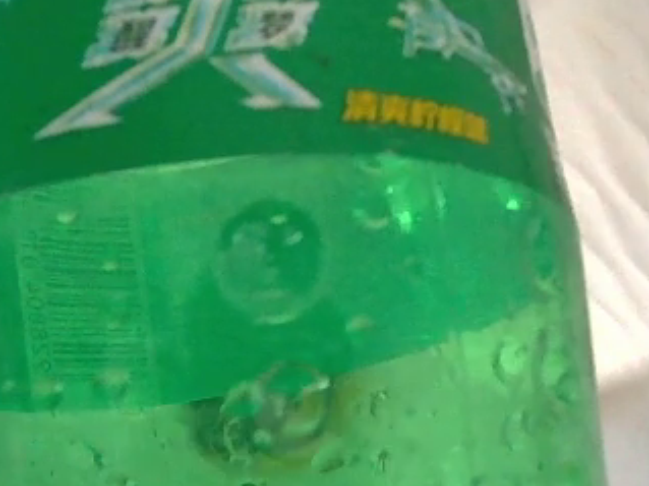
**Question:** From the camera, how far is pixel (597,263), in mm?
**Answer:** I'd say 266 mm.

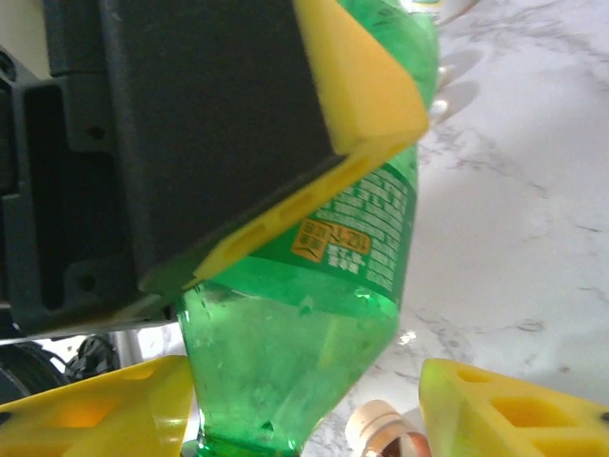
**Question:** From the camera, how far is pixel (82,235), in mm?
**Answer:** I'd say 62 mm.

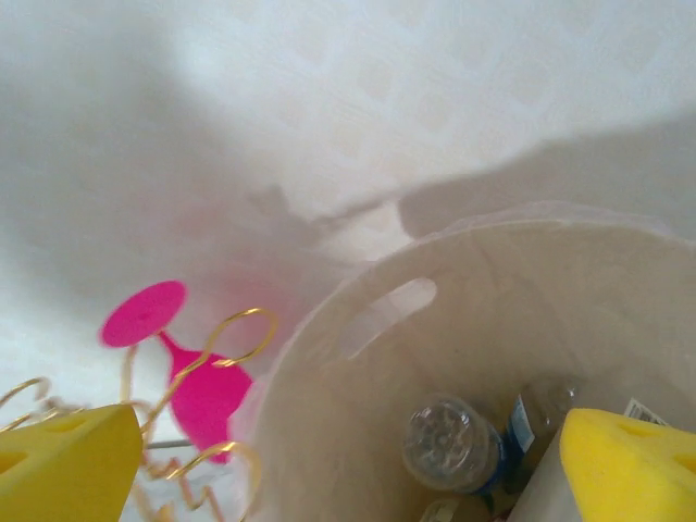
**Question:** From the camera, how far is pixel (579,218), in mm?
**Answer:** I'd say 265 mm.

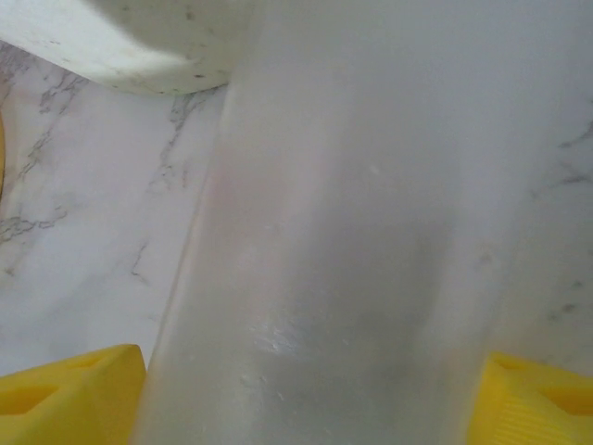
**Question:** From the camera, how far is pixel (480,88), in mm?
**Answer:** I'd say 93 mm.

